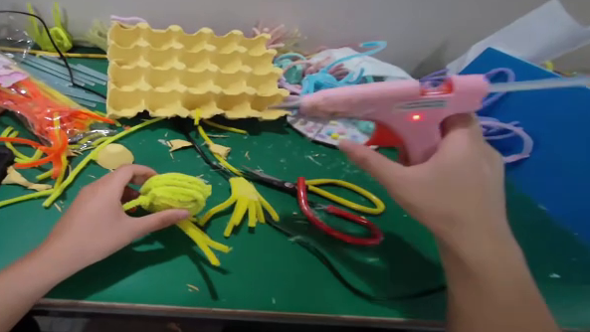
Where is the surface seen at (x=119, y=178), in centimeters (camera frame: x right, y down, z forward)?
(-13.2, 1.5, 22.1)

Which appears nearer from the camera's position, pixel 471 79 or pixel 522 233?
pixel 471 79

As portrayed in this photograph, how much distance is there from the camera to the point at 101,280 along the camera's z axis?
0.226m

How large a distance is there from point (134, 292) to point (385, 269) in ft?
0.752

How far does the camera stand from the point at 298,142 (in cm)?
49.3

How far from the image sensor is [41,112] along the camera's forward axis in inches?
10.69

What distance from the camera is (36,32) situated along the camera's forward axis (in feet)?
1.383

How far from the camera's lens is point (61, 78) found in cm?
40.5

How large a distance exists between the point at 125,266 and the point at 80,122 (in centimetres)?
22.5

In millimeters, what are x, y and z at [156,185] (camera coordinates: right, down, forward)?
(-108, 22, 242)

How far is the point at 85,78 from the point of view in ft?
1.423

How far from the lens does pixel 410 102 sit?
0.849 ft

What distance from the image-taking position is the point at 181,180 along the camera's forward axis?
0.251m

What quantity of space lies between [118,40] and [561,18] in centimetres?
58.0

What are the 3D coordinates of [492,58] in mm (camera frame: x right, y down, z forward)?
(273, -221, 640)

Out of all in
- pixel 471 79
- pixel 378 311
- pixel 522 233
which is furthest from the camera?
pixel 522 233

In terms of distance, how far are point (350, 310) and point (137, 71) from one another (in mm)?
416

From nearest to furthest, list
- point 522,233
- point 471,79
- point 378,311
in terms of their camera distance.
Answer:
1. point 471,79
2. point 378,311
3. point 522,233

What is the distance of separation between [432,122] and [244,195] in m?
0.171

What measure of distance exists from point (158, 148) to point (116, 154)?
0.067 meters

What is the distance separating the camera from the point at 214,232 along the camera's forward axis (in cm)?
30.7
